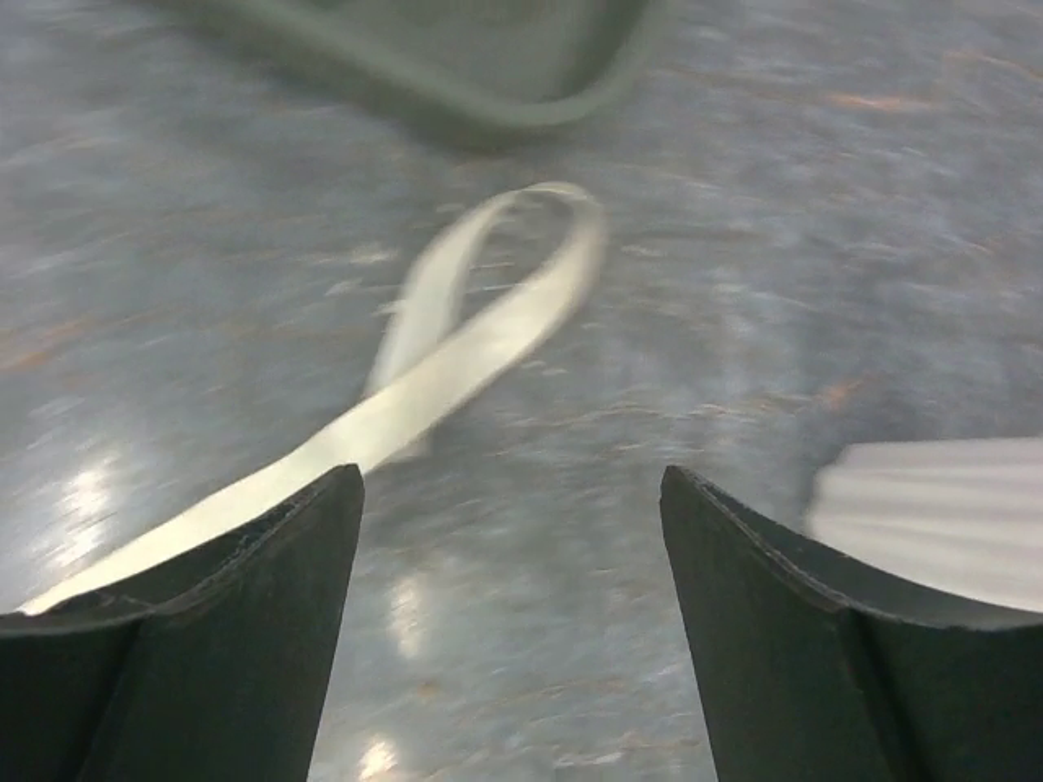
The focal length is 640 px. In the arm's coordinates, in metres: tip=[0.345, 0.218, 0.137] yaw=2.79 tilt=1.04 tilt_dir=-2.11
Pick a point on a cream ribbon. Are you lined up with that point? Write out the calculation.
Cream ribbon: pixel (429, 370)
Spot straight below the gripper: (427, 484)
Gap right in the picture ≈ 0.000 m
Gap up in the picture ≈ 0.047 m
Picture right, in the arm's axes = (cos(yaw), sin(yaw)) = (cos(2.79), sin(2.79)) = (-0.939, 0.344)
Picture up, in the arm's axes = (-sin(yaw), cos(yaw)) = (-0.344, -0.939)
Move = gap right × picture right + gap up × picture up = 0.000 × (-0.939, 0.344) + 0.047 × (-0.344, -0.939) = (-0.016, -0.044) m
New position = tip + move = (0.345, 0.218) + (-0.016, -0.044) = (0.329, 0.174) m
Length of the move = √((-0.016)² + (-0.044)²) = 0.047 m
Lined up (within 0.02 m)? 0.047 ≥ 0.02, so no
